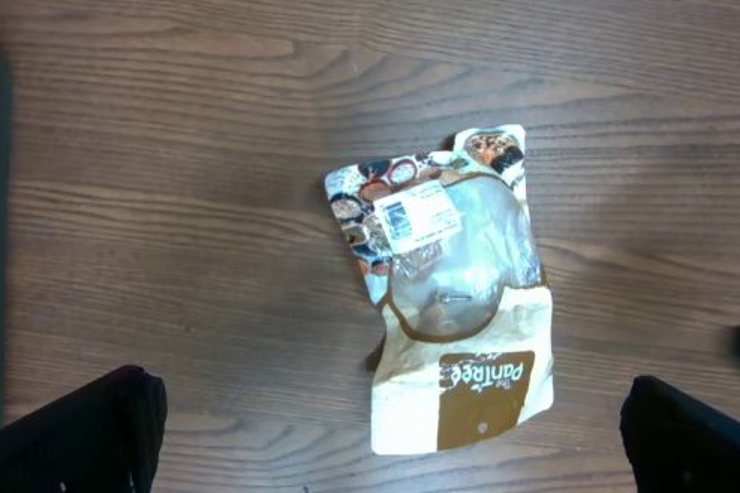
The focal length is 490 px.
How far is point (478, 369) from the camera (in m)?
0.33
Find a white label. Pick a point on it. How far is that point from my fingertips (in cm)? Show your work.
Where the fingertips would meet: at (385, 396), depth ≈ 9.5 cm
White label: at (420, 218), depth ≈ 31.7 cm
Ahead = object depth − fingertip depth = 31.7 − 9.5 = 22.2 cm
Right of the fingertips ≈ 2.0 cm
Down from the fingertips ≈ -3.8 cm
Distance = √(ahead² + right² + down²) = √(22.2² + 2.0² + (-3.8)²) = 22.6 cm
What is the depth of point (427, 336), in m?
0.34
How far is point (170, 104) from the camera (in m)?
0.35
